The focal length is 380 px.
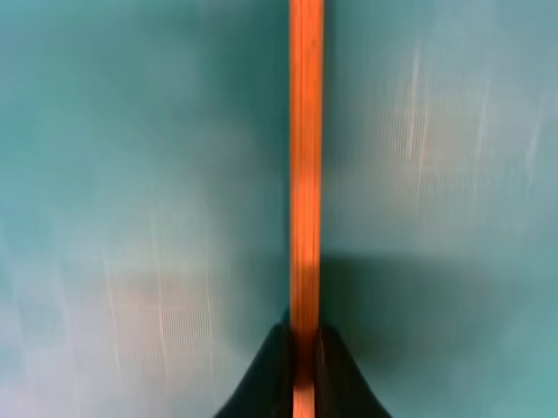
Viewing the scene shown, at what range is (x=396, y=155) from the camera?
82 millimetres

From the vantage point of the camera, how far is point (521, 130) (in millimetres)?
79

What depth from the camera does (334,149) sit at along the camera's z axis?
0.273ft

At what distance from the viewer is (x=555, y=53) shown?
0.244 feet

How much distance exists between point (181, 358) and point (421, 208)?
71 mm

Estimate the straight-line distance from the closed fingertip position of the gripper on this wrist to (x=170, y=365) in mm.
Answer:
35

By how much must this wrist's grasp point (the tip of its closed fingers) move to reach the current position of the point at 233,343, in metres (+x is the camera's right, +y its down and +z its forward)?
(-0.017, 0.000, 0.003)

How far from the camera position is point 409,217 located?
3.37 inches

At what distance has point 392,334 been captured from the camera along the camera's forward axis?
0.09 meters

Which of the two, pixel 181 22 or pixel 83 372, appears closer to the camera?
pixel 181 22

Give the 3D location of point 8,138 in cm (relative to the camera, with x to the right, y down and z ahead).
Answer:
(-6.1, -1.6, 8.9)

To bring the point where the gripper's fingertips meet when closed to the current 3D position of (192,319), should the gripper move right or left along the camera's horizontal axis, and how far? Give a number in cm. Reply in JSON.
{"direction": "left", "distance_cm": 2.8}

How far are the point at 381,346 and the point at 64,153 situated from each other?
8.9cm

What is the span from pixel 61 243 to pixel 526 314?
115 mm

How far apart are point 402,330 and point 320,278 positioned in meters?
0.03

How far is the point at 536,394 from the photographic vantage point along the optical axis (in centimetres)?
9.4

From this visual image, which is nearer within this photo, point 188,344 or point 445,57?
point 445,57

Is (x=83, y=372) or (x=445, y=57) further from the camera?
(x=83, y=372)

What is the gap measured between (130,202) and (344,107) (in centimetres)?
5.4

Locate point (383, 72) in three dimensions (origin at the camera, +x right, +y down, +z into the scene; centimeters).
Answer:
(2.2, -2.9, 7.9)

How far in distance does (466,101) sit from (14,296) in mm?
118

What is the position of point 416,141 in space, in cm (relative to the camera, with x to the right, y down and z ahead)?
(3.0, -1.5, 8.1)

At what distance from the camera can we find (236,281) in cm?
9.3

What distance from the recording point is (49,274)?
0.318 feet
